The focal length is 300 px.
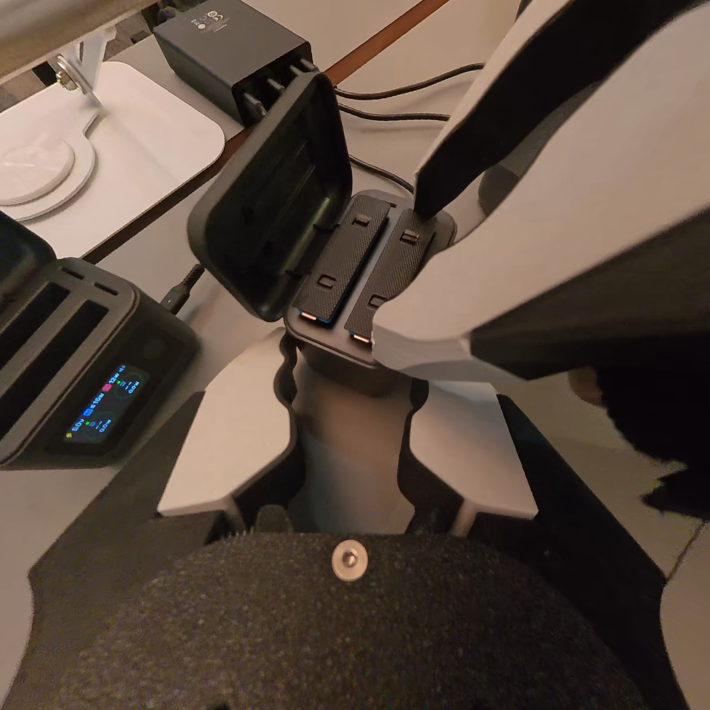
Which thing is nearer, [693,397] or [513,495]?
[693,397]

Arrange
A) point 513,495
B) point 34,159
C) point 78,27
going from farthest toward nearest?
point 34,159 > point 78,27 > point 513,495

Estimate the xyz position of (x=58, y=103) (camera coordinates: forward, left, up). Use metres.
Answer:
(0.222, 0.221, 0.187)

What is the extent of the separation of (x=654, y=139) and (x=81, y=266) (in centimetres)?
16.8

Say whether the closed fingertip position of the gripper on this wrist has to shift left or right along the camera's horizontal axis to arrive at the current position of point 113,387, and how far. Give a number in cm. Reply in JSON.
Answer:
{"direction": "left", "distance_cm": 9.5}

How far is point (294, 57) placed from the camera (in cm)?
20.8

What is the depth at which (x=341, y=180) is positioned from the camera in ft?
0.399

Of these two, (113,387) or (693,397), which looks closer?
(693,397)

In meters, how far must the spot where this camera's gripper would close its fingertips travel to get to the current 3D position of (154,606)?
0.114

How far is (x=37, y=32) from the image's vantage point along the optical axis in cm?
9.8

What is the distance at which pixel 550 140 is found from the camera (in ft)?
0.140

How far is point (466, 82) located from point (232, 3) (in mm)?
188

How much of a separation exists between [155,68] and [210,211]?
291mm

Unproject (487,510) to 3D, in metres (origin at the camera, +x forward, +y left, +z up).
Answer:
(0.061, -0.027, -0.032)

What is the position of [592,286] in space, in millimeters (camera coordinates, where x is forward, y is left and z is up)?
(30, -24, 7)

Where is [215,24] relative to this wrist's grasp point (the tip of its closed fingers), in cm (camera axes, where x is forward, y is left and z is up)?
(7.3, 10.1, 23.1)

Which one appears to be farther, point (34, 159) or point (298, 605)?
point (34, 159)

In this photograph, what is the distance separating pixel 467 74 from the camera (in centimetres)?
22.8

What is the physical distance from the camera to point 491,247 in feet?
0.152

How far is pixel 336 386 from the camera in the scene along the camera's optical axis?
0.150 meters

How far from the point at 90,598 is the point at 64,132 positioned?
0.302 meters

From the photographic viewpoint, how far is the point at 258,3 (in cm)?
27.4

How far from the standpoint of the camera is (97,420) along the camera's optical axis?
0.118m

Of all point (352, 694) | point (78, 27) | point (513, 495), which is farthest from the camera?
point (78, 27)

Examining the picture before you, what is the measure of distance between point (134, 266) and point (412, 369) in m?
0.190

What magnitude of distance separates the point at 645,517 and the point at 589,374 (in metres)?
0.123

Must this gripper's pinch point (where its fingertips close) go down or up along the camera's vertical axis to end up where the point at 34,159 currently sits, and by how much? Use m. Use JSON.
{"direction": "up", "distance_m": 0.120}
